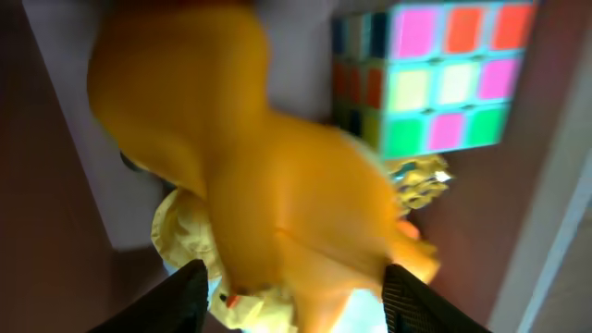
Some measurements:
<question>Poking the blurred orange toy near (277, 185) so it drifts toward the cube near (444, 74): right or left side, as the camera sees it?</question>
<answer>left</answer>
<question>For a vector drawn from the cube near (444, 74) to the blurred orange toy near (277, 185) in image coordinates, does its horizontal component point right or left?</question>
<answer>left</answer>
